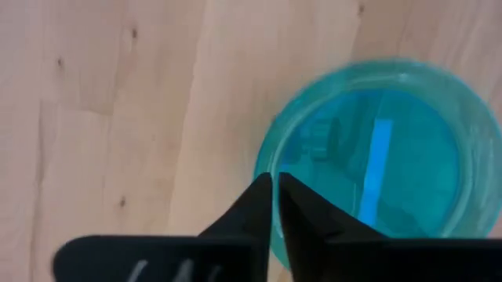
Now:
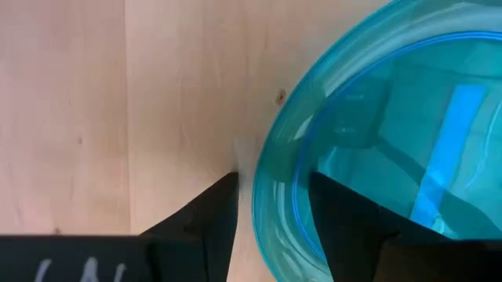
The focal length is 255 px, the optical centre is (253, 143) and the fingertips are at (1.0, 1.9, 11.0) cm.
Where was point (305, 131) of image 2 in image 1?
[283, 146]
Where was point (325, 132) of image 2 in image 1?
[296, 148]
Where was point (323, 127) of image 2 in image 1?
[294, 143]
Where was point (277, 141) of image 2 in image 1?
[266, 151]
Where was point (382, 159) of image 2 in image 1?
[334, 170]
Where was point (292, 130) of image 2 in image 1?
[275, 145]
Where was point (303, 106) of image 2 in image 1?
[280, 129]
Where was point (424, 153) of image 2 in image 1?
[360, 165]
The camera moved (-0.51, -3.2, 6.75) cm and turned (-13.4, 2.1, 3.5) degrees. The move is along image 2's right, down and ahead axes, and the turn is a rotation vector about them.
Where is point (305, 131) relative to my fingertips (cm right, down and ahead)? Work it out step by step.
Same point in image 1: (283, 146)
Lens distortion: small
Without the rotation = (283, 146) rotated by (13.4, -2.1, -3.5) degrees = (272, 84)
Parallax in y = 84 - 131 = -47 px
Pixels from centre = 84 - 143 = -59 px
Depth = (focal length · move down - pixels from centre · move ahead) / parallax = (255 · (-3.2) - (-59) · 6.75) / (-47) = (-816 - (-398.25)) / (-47) = -417.75 / (-47) = 8.9 cm
Right of the camera = (x - centre x) · depth / focal length = (305 - 253) · 8.9 / 255 = 1.8 cm
Down from the camera = (y - centre y) · depth / focal length = (131 - 143) · 8.9 / 255 = -0.4 cm
From the fingertips = (right, down, depth) - fingertips = (1.8, -0.4, 8.9) - (1.0, 1.9, 11.0) = (0.8, -2.3, -2.1) cm
If I closed now, would that point be between the fingertips? no
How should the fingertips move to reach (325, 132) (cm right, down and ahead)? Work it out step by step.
Same point in image 1: (296, 148)
Lens distortion: small
Without the rotation = (296, 148) rotated by (13.4, -2.1, -3.5) degrees = (286, 85)
Parallax in y = 85 - 132 = -47 px
Pixels from centre = 85 - 143 = -58 px
Depth = (focal length · move down - pixels from centre · move ahead) / parallax = (255 · (-3.2) - (-58) · 6.75) / (-47) = (-816 - (-391.5)) / (-47) = -424.5 / (-47) = 9.0 cm
Right of the camera = (x - centre x) · depth / focal length = (325 - 253) · 9.0 / 255 = 2.5 cm
Down from the camera = (y - centre y) · depth / focal length = (132 - 143) · 9.0 / 255 = -0.4 cm
From the fingertips = (right, down, depth) - fingertips = (2.5, -0.4, 9.0) - (1.0, 1.9, 11.0) = (1.5, -2.3, -2.0) cm
If I closed now, would that point be between the fingertips? no
